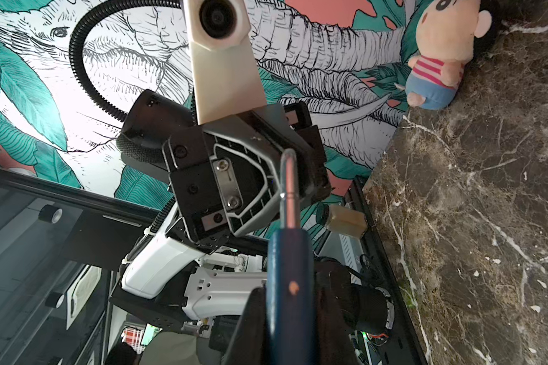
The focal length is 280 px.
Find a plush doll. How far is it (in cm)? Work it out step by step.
Position in the image: (459, 23)
Edge pixels: (416, 25), (467, 62)
Apparent size = √((467 - 416)² + (62 - 25)²) = 63 px
Actual size ≈ 9.3 cm
Distance = focal length × actual size / apparent size = 280 × 9.3 / 63 = 41.3 cm
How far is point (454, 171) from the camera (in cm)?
42.0
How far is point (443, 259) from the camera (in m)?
0.394
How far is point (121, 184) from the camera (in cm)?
73.1
